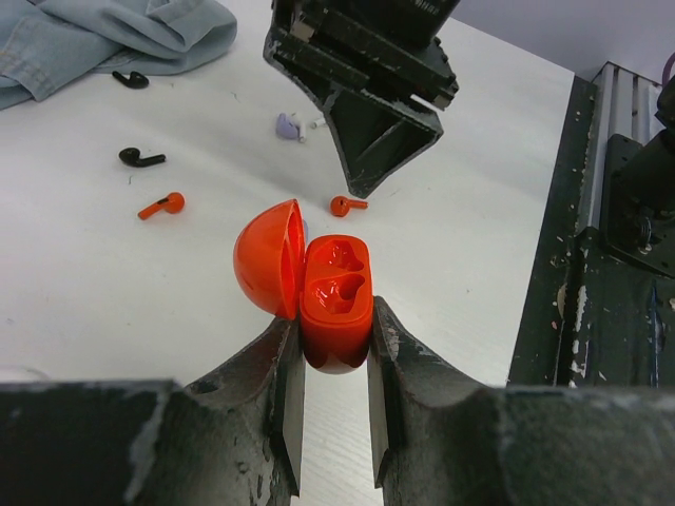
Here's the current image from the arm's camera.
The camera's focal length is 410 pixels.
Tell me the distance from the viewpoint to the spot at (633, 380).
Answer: 0.29 meters
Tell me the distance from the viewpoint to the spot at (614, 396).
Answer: 0.03 meters
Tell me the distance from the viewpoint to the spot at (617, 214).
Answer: 0.39 meters
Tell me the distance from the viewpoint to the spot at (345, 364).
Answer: 0.12 meters
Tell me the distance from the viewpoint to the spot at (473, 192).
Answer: 0.38 meters
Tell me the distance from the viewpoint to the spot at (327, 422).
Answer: 0.23 meters
